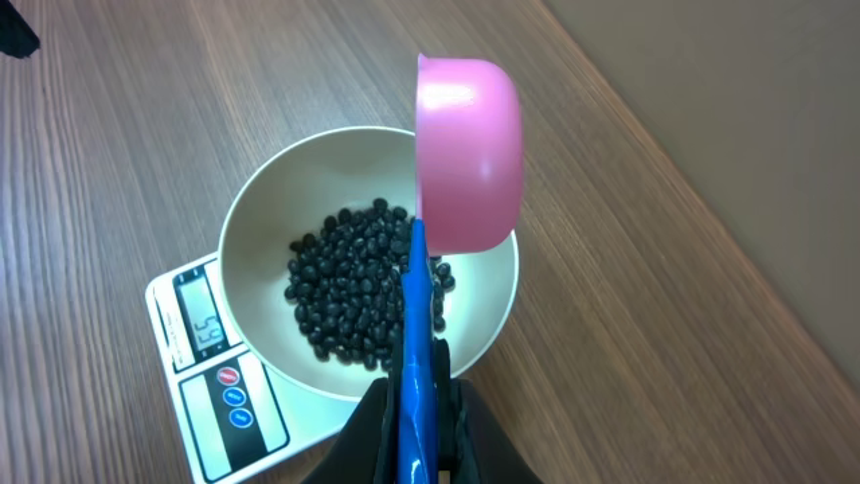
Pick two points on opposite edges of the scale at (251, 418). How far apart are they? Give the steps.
Actual span ≈ 15.2 cm
Opposite edges: (187, 265), (284, 459)
Span in pixels = √((284 - 187)² + (459 - 265)²) = 217 px
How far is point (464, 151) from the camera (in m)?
0.132
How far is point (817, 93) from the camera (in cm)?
30.6
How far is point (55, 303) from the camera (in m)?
0.314
